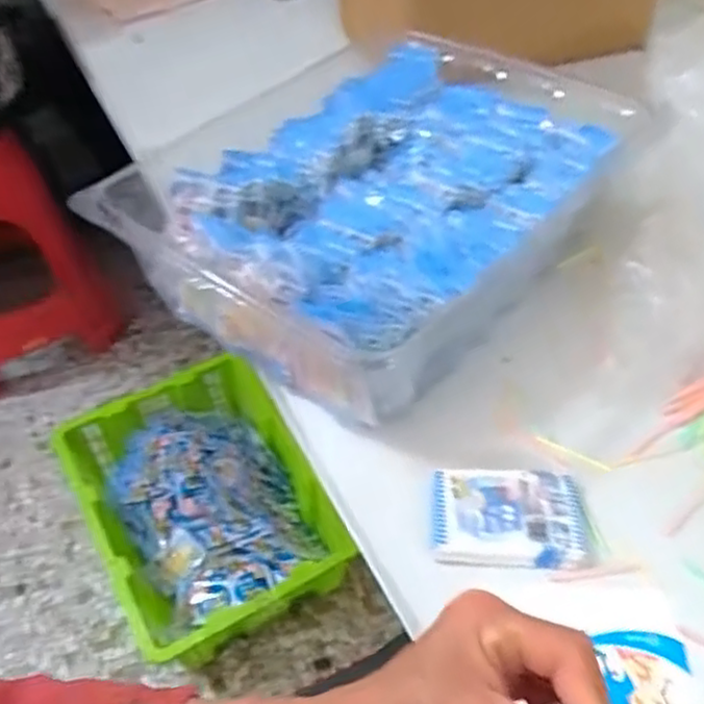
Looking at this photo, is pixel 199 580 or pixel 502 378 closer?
pixel 502 378

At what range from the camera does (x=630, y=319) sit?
2.145 feet

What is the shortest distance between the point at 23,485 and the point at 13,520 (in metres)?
0.073

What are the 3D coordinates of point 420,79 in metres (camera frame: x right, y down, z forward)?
(0.071, -0.283, 0.771)

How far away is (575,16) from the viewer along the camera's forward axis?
1.032 meters

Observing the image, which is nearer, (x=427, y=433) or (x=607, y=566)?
(x=607, y=566)

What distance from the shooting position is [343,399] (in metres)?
0.620

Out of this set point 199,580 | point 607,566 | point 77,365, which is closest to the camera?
point 607,566

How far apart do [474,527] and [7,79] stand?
1.009 metres

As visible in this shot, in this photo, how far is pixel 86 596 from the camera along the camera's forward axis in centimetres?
118.6

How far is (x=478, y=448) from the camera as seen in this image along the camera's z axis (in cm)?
61.3

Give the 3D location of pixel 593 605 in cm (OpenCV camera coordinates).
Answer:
(16.6, 17.5, 49.7)

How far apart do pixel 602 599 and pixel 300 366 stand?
294mm

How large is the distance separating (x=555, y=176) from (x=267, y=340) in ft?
1.065

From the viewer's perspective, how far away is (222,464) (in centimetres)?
124.4

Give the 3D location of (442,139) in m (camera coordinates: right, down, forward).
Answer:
(0.092, -0.218, 0.757)

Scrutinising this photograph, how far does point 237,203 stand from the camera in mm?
665

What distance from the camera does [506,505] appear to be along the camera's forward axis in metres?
0.540

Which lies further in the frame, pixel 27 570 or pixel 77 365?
pixel 77 365

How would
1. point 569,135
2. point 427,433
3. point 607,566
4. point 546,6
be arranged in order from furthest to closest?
point 546,6 > point 569,135 > point 427,433 > point 607,566

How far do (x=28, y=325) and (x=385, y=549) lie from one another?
1.060 meters

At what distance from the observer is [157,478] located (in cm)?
120.1

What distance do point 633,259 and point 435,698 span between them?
50.5 centimetres
